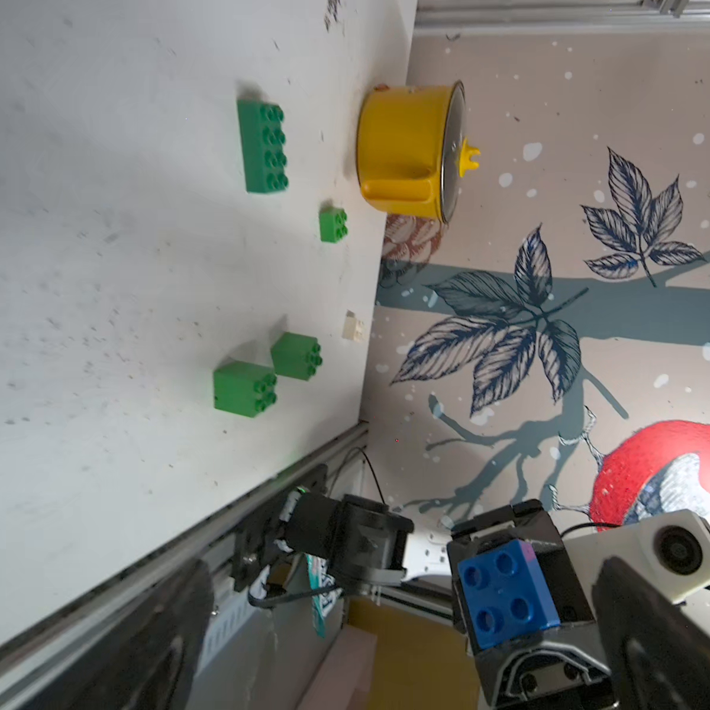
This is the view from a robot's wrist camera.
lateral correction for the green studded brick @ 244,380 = left
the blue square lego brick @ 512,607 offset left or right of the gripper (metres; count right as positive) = +0.046
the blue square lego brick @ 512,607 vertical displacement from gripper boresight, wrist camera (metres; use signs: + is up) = -0.078
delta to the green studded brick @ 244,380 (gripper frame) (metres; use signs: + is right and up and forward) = [-0.128, -0.082, +0.218]
